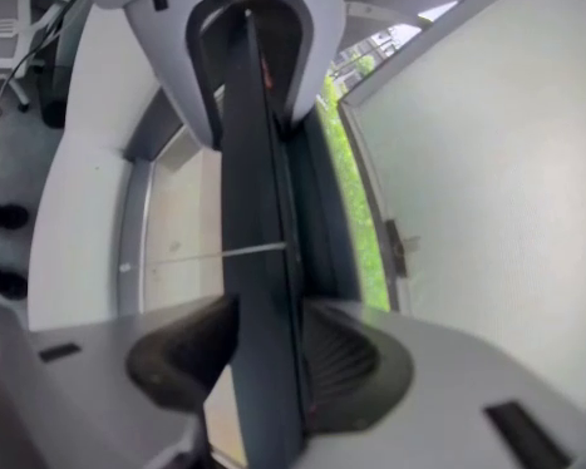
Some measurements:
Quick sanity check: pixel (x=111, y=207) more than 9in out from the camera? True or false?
true
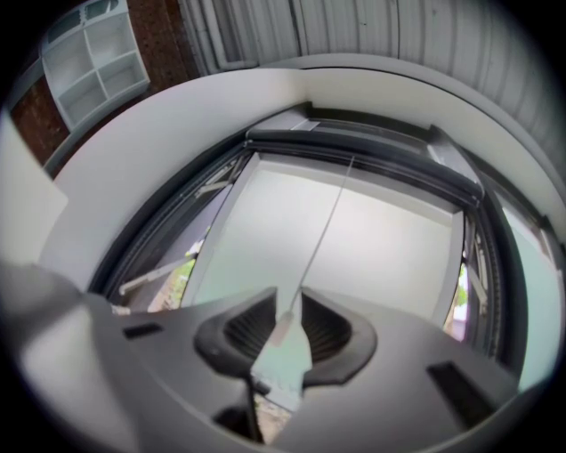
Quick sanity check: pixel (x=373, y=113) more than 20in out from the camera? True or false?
true
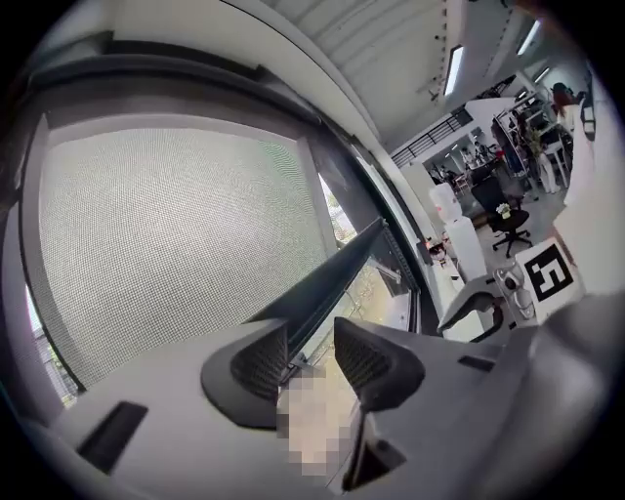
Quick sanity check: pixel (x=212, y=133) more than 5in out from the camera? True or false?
true
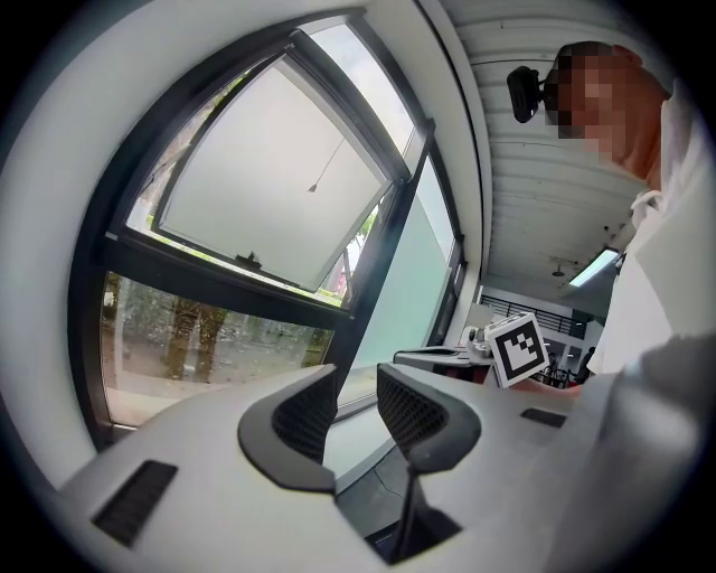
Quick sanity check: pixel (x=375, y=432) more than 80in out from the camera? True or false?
false
